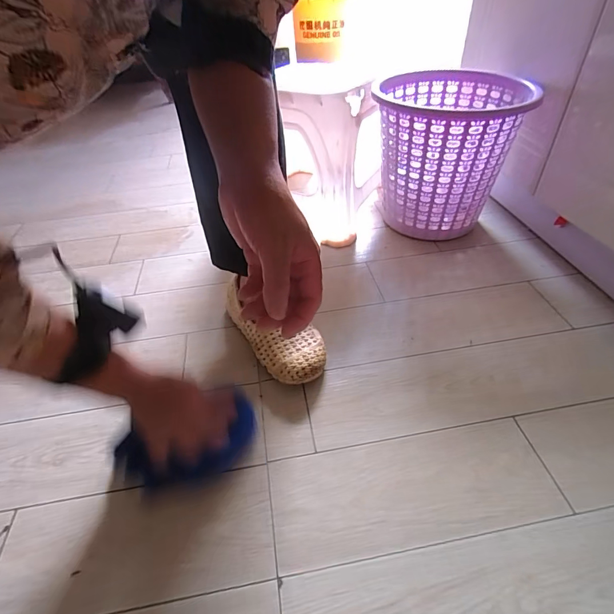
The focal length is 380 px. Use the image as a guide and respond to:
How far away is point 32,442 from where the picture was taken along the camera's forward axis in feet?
1.600

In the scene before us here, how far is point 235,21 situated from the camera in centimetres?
26.3

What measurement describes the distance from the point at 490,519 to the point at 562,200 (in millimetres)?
634

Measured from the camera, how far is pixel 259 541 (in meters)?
0.390

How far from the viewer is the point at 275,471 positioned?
0.441m

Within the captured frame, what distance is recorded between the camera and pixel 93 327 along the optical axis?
37.2cm

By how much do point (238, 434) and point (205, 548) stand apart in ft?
0.386

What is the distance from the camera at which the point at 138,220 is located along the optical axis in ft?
2.991

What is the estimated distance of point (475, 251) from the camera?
2.396 ft

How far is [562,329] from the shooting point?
57.0 cm

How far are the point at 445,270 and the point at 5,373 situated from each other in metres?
0.734

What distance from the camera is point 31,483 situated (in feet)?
1.479

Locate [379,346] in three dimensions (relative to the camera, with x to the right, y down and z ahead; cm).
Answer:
(10.9, 6.0, 57.0)

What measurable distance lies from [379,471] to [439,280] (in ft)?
1.205

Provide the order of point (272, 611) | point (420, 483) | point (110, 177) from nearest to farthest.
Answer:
point (272, 611) < point (420, 483) < point (110, 177)

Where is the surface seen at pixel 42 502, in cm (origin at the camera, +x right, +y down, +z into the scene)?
(-30.3, 22.4, 43.4)

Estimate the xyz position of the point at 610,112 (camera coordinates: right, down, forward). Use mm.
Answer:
(534, -342, 668)

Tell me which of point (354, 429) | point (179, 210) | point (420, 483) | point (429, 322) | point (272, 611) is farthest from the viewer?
point (179, 210)

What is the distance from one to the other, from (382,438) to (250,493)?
16.7cm

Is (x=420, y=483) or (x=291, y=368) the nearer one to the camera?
(x=420, y=483)

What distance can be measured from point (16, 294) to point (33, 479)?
0.290 meters

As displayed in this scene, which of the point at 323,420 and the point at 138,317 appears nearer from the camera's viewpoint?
the point at 138,317

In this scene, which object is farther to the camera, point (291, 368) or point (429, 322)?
point (429, 322)
